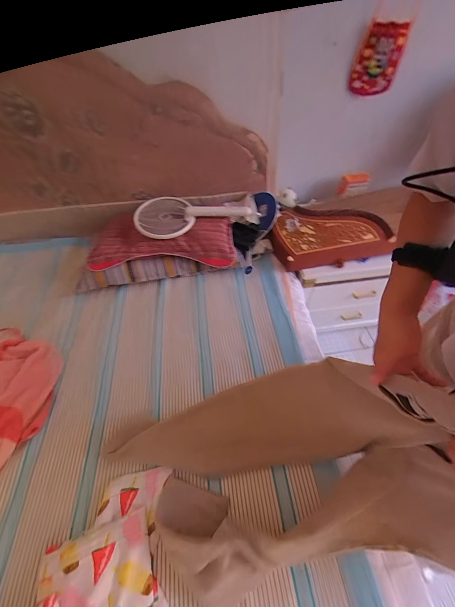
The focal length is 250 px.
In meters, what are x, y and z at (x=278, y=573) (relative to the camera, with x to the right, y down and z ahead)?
(0.103, 0.540, 0.508)

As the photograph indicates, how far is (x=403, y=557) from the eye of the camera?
504 millimetres

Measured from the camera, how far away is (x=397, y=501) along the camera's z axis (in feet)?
1.55

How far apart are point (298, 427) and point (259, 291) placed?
479mm

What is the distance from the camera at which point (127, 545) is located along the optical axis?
1.687ft

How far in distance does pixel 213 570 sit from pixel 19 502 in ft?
1.49

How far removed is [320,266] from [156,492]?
2.788 ft

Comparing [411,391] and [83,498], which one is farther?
[83,498]

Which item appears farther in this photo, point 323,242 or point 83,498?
point 323,242

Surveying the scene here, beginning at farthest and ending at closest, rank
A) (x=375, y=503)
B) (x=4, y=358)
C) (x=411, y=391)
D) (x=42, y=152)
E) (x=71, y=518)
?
(x=42, y=152) > (x=4, y=358) > (x=71, y=518) > (x=375, y=503) > (x=411, y=391)

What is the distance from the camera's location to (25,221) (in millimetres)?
1005

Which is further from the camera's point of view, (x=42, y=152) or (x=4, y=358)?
(x=42, y=152)

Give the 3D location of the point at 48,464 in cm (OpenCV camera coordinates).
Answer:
(-42.7, 38.5, 60.7)

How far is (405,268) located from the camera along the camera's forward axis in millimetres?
414

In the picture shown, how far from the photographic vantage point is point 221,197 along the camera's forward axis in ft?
3.47

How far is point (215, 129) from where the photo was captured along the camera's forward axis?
2.855ft

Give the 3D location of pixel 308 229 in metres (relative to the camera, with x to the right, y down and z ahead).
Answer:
(0.300, -0.275, 0.943)

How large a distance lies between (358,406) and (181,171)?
1001 millimetres

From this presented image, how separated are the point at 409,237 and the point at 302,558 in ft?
2.04

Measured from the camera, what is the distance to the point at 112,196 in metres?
1.00

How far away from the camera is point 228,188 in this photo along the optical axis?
3.420 ft

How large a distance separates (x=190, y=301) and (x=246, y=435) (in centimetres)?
46.7

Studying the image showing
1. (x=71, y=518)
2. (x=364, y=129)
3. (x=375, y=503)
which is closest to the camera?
(x=375, y=503)
